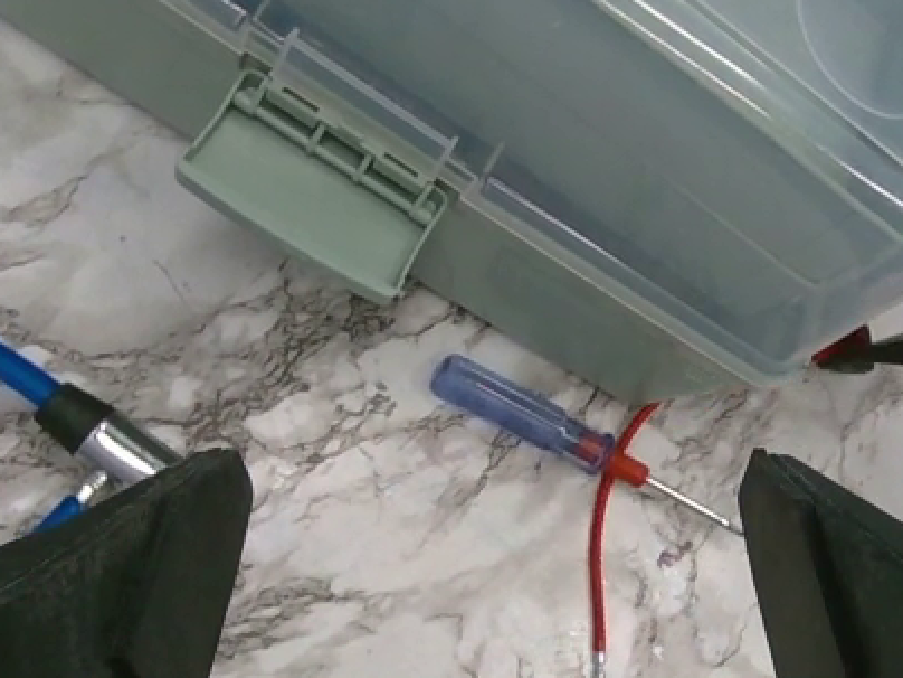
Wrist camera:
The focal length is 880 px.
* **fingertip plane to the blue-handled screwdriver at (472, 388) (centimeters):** 18.3
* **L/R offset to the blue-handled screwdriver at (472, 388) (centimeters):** left: 2.2
